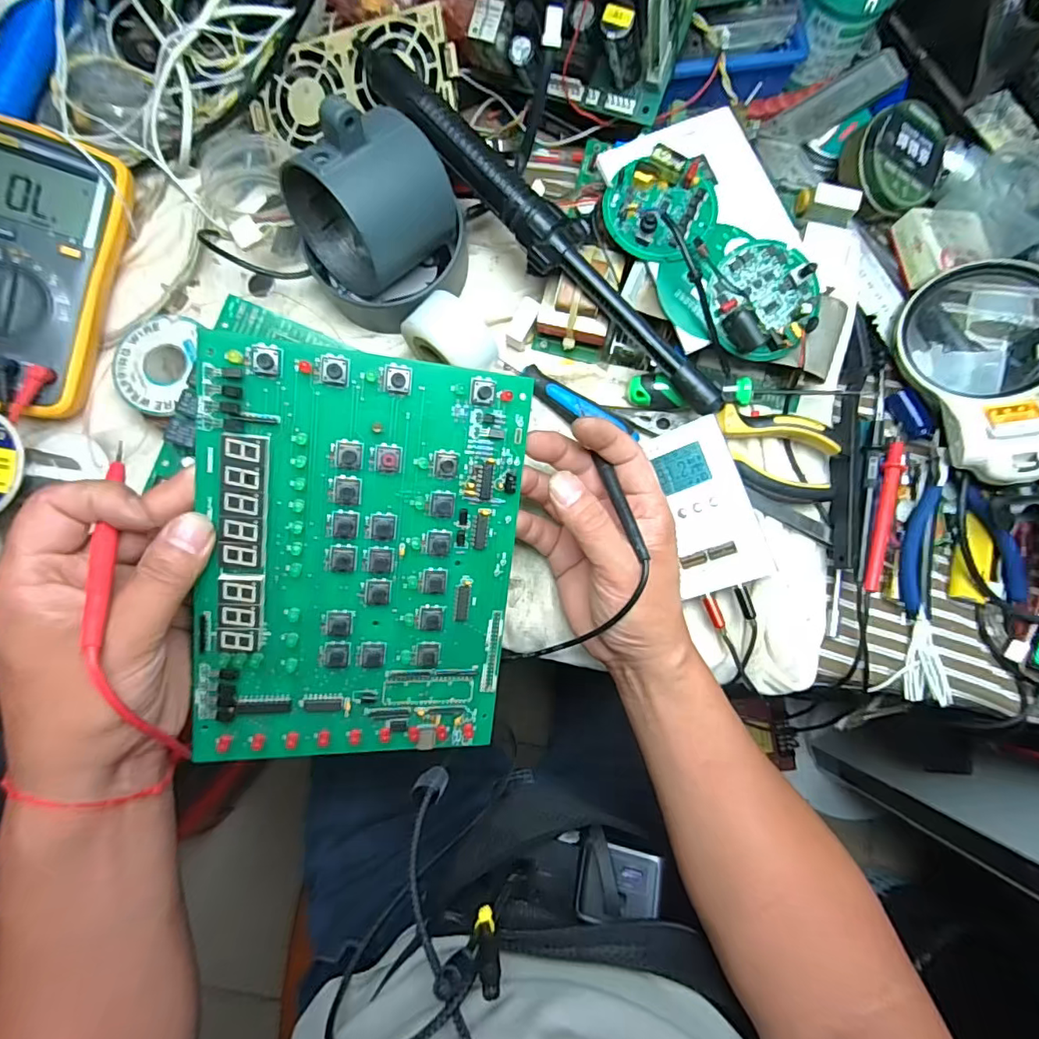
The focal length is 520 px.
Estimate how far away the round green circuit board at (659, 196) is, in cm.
33.0
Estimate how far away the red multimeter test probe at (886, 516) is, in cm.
34.6
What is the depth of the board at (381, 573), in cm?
27.6
